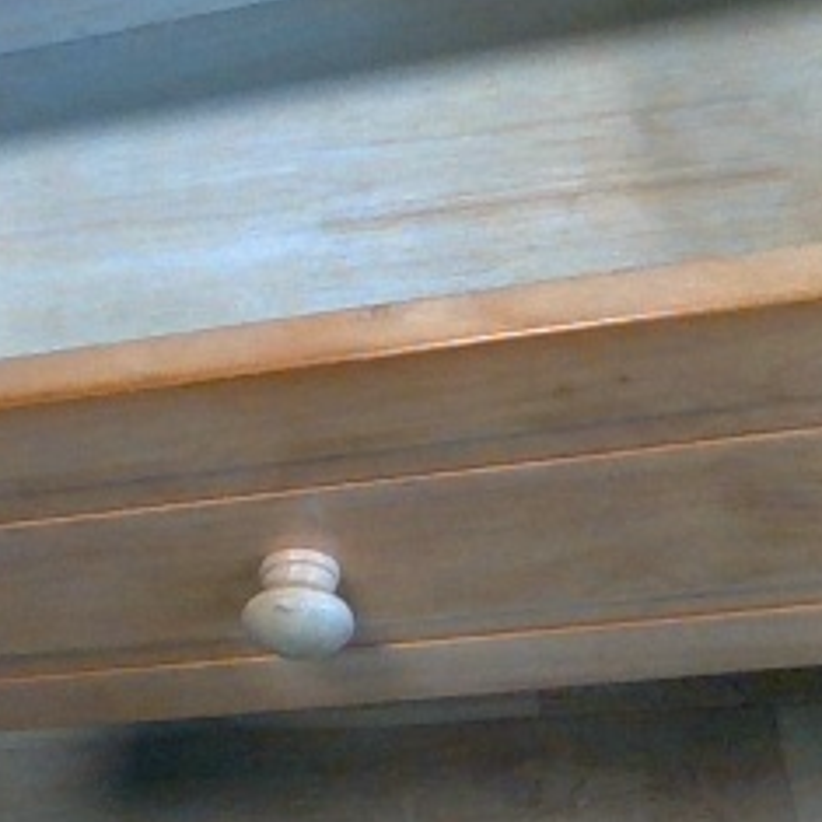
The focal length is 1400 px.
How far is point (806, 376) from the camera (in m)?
0.263
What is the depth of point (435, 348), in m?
0.261
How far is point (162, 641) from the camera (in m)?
0.349
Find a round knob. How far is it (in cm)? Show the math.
Pixel: (302, 620)
Endpoints: (299, 550), (299, 655)
Span in the image = 655 − 550 = 105 px
True span ≈ 2.3 cm
Distance from the camera = focal length × true span / span in the image = 1400 × 2.3 / 105 = 30.7 cm
